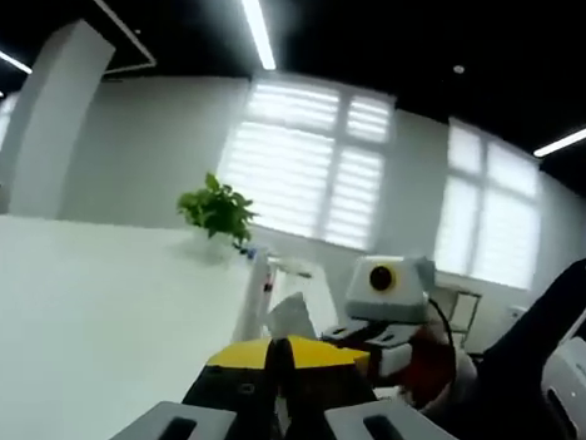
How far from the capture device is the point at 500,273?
2360 mm

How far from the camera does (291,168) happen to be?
2.640 m

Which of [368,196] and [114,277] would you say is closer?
[114,277]

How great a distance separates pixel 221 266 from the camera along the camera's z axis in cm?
102.3

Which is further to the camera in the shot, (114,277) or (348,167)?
(348,167)

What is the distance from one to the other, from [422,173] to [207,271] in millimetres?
2425

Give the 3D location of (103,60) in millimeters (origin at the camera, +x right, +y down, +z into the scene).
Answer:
(-2091, -1794, 1995)

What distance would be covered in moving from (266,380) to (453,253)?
292.0 centimetres

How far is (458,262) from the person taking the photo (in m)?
2.408

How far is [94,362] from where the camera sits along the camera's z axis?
21.6 cm

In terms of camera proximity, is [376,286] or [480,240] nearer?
[376,286]

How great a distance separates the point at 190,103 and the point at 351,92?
184.3 centimetres

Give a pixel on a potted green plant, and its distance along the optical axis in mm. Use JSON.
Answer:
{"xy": [215, 207], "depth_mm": 1117}

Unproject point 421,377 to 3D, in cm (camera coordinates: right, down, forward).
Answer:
(13.0, 15.6, 20.7)

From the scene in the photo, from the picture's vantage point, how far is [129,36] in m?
1.922

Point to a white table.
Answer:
(50,326)

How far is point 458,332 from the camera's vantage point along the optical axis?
1.984 metres

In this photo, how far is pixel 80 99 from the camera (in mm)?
1907

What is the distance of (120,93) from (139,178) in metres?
1.406
